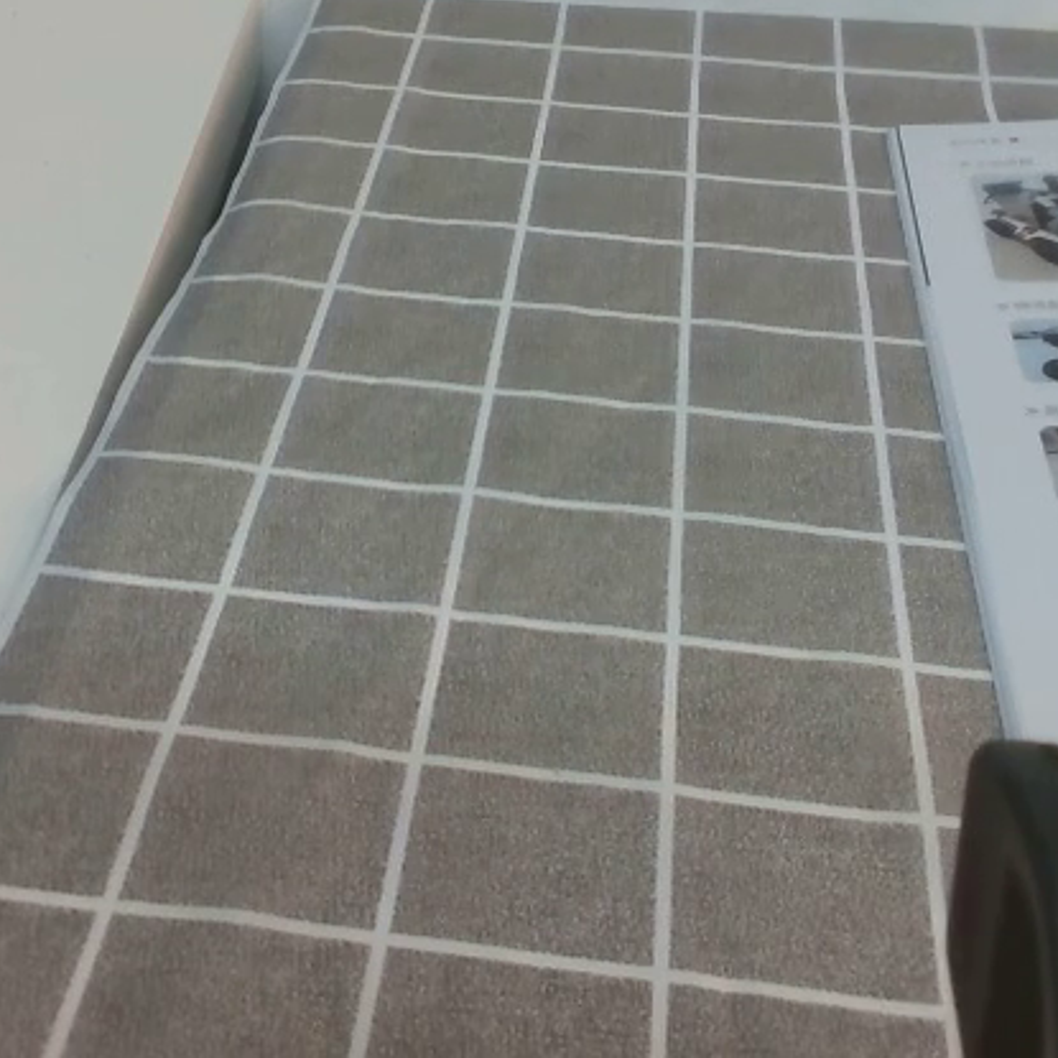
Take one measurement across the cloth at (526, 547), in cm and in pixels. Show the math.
Real size ≈ 21.5 cm
Opposite edges: (116, 405), (992, 710)
Apparent size = √((992 − 116)² + (710 − 405)²) = 928 px
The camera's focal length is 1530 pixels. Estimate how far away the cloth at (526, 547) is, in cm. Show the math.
Depth = focal length × real size ÷ apparent size = 1530 × 21.5 ÷ 928 = 35.4 cm
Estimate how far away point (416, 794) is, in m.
0.291
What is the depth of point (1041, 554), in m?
0.341
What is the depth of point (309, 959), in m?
0.264
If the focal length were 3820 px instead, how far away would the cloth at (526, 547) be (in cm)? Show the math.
Depth = focal length × real size ÷ apparent size = 3820 × 21.5 ÷ 928 = 88.5 cm
